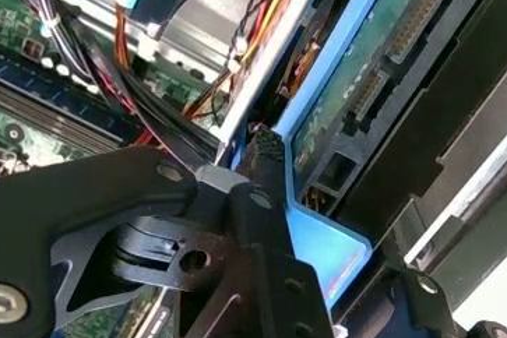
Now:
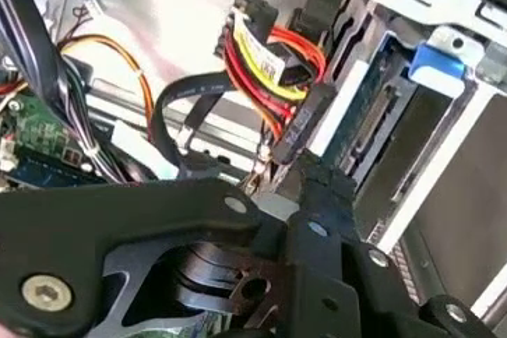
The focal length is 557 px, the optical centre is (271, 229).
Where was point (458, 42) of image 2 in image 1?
out of view
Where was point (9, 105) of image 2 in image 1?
out of view
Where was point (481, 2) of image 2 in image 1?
out of view
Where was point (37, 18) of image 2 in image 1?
out of view
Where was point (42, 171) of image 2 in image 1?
out of view
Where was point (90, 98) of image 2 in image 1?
out of view
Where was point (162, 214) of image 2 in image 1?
on the gripper
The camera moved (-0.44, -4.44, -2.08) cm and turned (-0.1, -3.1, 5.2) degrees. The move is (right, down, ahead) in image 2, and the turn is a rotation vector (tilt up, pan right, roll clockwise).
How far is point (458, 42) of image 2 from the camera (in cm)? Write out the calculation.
Match in image 1: out of view, so can't triangulate
Depth ≈ 16.4 cm
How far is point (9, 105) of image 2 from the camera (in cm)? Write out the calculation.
Match in image 1: out of view, so can't triangulate
Depth ≈ 32.0 cm
